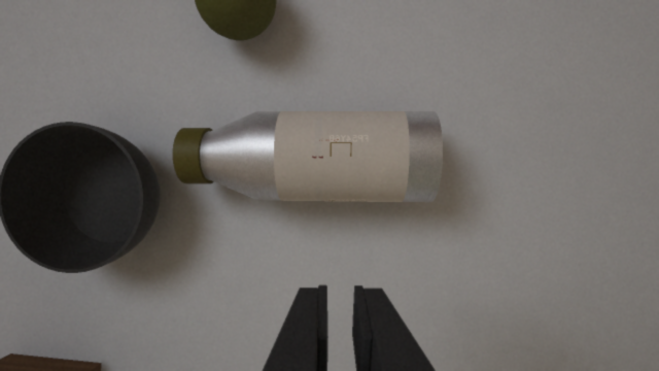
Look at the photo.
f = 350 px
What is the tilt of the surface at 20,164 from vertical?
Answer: 3 degrees
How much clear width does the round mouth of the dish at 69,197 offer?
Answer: 75 mm
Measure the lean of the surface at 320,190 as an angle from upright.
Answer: 42 degrees
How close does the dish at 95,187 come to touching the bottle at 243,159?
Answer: 18 mm
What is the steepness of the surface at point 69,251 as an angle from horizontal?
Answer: 74 degrees
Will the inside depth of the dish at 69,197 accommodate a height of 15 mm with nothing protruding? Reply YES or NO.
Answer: YES
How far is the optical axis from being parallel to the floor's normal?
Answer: 3 degrees
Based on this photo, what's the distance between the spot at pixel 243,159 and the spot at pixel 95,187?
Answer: 114 mm
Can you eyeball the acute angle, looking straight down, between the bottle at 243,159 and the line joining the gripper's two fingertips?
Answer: 0 degrees
